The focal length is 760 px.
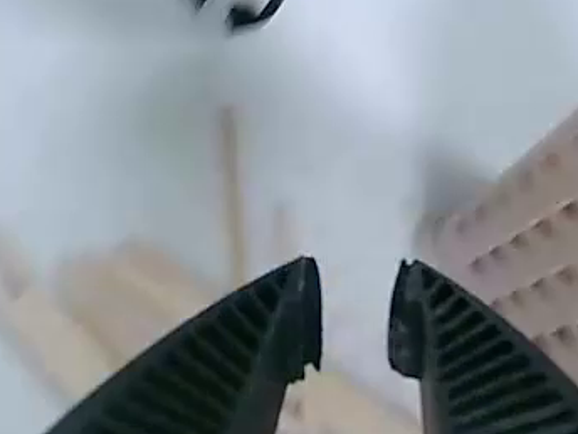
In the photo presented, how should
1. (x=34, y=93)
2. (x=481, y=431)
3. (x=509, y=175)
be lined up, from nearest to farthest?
(x=481, y=431)
(x=509, y=175)
(x=34, y=93)

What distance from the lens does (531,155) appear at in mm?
215

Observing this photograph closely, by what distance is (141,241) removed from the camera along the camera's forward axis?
282mm

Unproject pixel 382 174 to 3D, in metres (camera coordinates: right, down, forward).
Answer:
(0.038, -0.017, 0.304)

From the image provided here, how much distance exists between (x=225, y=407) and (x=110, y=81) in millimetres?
224

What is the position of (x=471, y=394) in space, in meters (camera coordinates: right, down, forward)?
(0.023, 0.022, 0.096)

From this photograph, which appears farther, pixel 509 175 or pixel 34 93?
pixel 34 93

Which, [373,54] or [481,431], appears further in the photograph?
[373,54]

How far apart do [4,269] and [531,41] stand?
0.786 feet

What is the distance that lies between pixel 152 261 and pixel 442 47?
0.509 feet

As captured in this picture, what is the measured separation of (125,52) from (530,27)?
182 mm

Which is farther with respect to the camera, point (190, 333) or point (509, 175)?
point (509, 175)

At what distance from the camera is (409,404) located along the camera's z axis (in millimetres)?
279

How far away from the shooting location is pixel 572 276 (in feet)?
0.684

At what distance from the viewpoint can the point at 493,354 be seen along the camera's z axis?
10.5 centimetres

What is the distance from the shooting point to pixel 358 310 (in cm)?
28.7

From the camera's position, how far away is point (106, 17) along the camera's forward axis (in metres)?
0.306

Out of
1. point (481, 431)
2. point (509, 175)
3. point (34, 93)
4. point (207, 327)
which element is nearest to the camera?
point (481, 431)

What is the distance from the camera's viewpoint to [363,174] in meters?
0.303

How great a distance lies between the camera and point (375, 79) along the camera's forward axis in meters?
0.317

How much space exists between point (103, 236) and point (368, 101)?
11.8 cm

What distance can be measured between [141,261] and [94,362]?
37 mm

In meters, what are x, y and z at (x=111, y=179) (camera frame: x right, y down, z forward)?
(-0.065, -0.014, 0.287)
